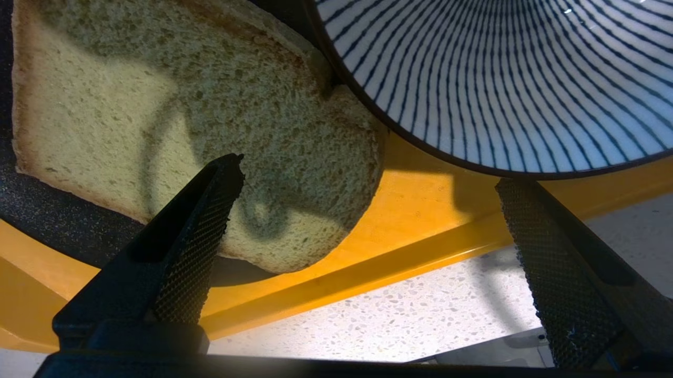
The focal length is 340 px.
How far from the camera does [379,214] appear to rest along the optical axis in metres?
0.175

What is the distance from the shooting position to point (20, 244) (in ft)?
0.673

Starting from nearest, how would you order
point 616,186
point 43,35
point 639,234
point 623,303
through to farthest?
point 623,303, point 43,35, point 616,186, point 639,234

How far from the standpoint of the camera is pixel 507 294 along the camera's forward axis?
0.206m

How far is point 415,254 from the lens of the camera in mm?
179

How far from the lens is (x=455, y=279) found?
20.1 centimetres

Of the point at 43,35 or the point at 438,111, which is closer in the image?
the point at 438,111

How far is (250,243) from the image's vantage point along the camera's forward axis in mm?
150

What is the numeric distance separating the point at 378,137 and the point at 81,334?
9.2 centimetres

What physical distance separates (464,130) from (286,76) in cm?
5.9

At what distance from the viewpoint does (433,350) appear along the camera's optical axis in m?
0.244

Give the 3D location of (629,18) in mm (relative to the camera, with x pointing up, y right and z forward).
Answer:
(48, 82, 95)

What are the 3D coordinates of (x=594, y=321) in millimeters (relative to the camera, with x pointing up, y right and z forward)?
(-28, 54, 71)

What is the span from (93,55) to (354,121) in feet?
0.298

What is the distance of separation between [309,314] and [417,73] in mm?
183

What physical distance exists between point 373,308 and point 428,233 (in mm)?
73

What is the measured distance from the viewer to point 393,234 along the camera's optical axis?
0.181 meters

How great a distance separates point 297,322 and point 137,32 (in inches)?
7.62

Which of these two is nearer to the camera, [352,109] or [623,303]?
[623,303]

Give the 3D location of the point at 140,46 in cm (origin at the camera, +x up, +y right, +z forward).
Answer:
(4.7, -6.5, 11.1)

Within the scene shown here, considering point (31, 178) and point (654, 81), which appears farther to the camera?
point (31, 178)

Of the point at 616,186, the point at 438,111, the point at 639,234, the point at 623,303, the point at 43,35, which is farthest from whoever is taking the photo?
the point at 639,234

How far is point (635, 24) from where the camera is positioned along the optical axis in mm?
94
